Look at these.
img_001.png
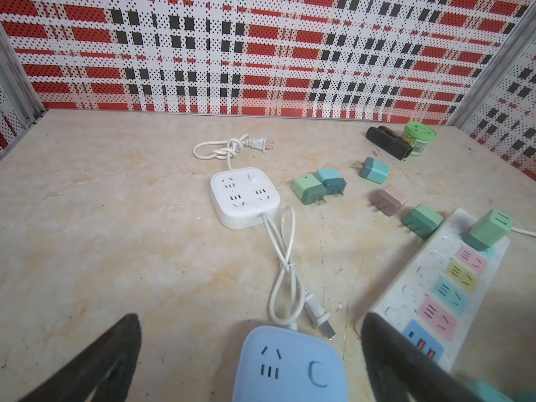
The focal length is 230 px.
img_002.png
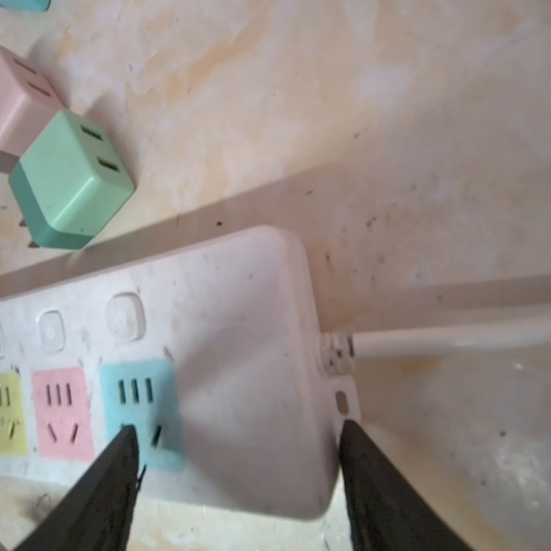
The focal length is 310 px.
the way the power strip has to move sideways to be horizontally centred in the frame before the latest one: left.
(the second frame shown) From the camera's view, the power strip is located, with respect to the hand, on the left.
